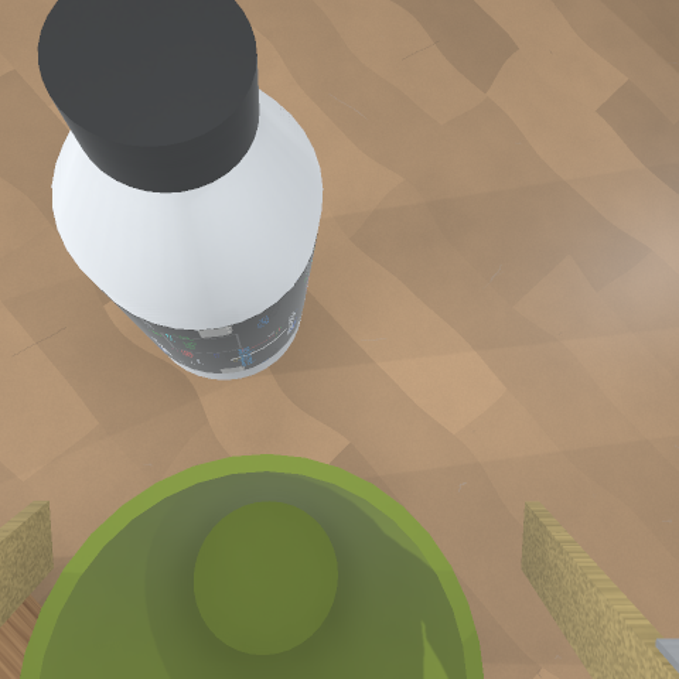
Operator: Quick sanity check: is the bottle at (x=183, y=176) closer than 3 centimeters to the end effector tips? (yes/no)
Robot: No.
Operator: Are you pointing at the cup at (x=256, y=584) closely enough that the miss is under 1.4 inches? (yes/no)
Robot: No.
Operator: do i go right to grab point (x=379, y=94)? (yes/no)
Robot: Yes.
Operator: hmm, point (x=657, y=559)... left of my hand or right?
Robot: Right.
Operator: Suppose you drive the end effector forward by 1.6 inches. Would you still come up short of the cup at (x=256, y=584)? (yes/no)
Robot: Yes.
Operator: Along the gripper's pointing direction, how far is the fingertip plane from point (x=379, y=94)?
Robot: 12.9 centimeters.
